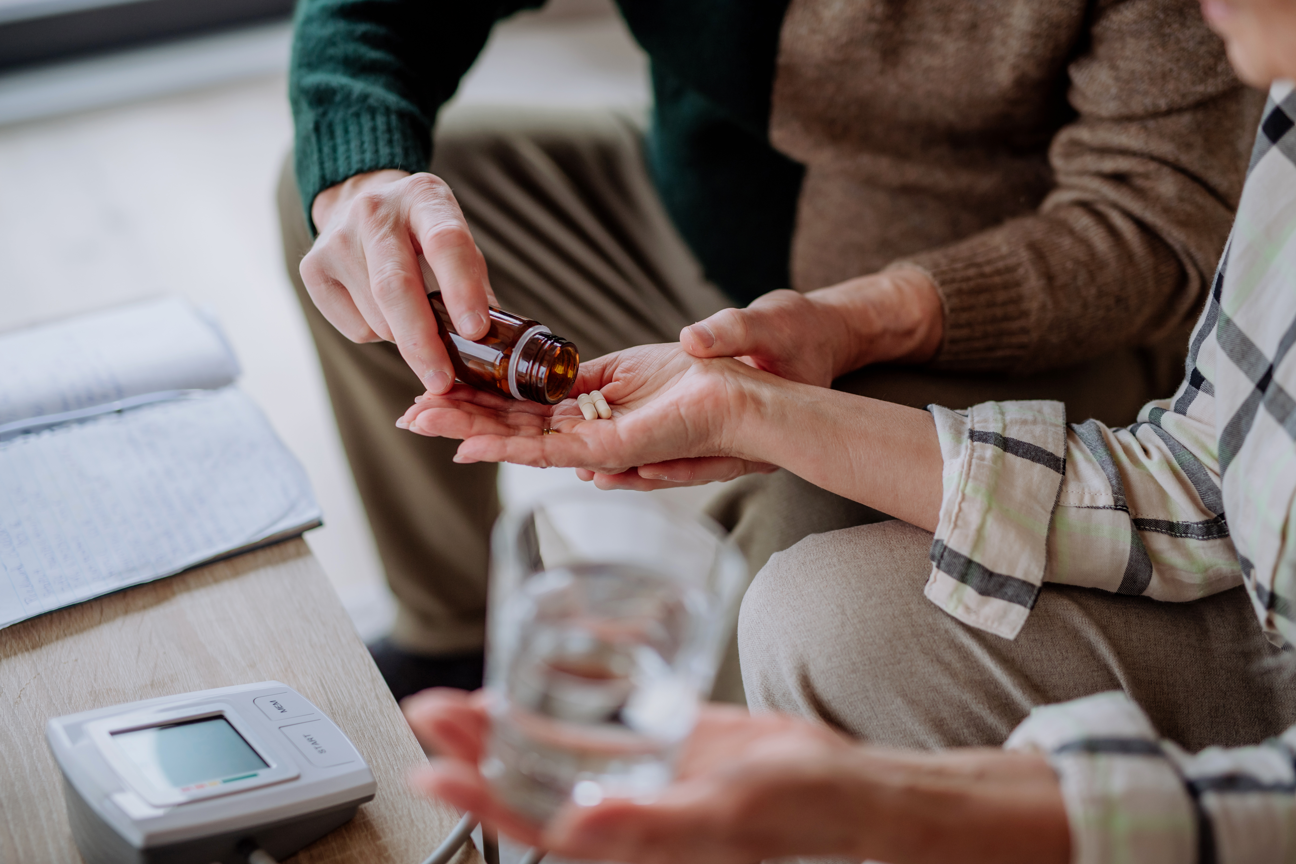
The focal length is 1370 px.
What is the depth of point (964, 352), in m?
0.848
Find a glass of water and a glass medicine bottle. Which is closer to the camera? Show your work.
Glass of water: at (600, 643), depth ≈ 52.8 cm
Glass medicine bottle: at (511, 356), depth ≈ 72.3 cm
Compare the depths: 52.8 < 72.3
Answer: glass of water
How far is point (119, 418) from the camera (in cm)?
80.1
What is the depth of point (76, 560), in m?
0.709
